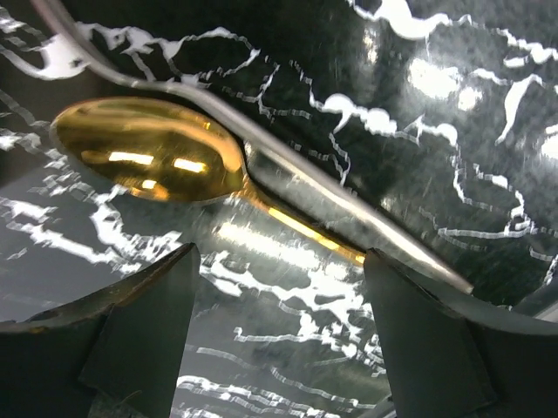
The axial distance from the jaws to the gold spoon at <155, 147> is 0.6 inches.
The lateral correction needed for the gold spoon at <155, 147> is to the left.
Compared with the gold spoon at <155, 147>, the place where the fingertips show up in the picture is lower.
